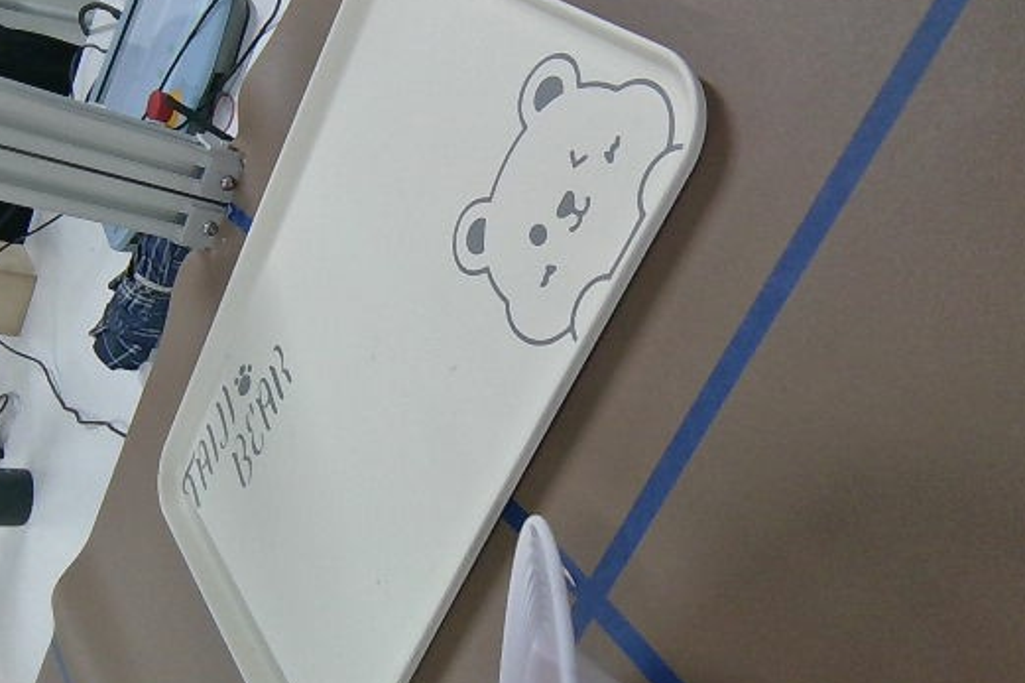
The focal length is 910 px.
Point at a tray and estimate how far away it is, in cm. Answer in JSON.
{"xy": [492, 146], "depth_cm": 41.3}
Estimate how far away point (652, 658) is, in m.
0.323
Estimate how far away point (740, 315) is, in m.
0.315
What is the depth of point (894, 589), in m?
0.268
